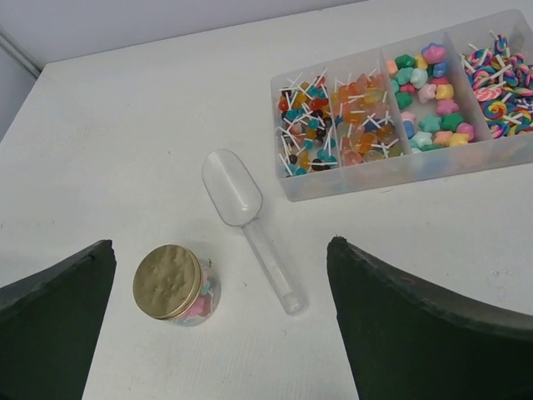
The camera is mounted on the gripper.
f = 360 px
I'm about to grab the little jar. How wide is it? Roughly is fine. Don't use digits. ten centimetres
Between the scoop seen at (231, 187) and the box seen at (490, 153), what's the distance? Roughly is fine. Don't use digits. thirty centimetres
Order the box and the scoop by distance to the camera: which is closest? the box
